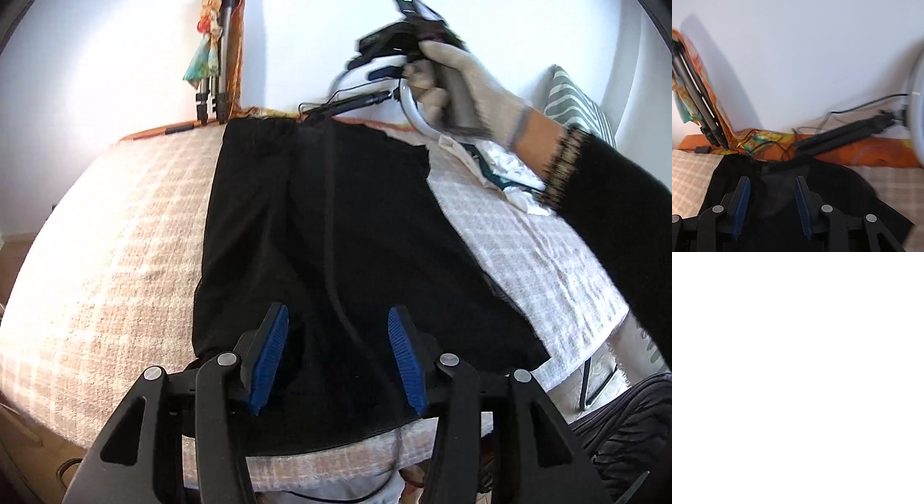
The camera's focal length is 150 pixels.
**Question:** How far back from the lens is the folded tripod at (694, 96), in millimeters?
**Answer:** 238

**Question:** please estimate depth for the surface at (786, 221)
(Unit: millimeters)
**Answer:** 185

**Question:** Length of the straight line joining the surface at (854, 179) and the surface at (855, 182), in millimeters?
**Answer:** 6

